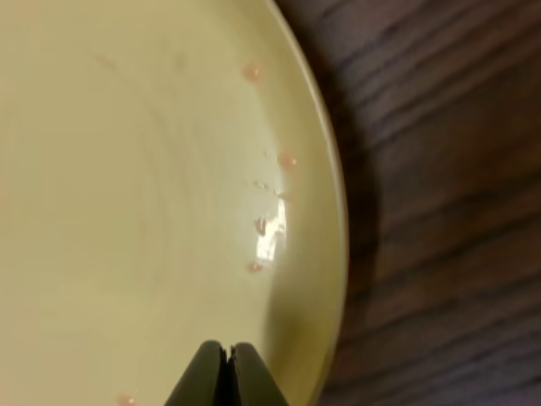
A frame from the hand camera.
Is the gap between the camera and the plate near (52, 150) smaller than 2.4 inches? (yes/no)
No.
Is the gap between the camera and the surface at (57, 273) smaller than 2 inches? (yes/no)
No.
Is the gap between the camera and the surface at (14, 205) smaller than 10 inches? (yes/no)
Yes.
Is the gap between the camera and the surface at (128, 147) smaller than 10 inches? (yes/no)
Yes.
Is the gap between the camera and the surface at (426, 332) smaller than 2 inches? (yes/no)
No.
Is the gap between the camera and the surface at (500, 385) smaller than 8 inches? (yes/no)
Yes.
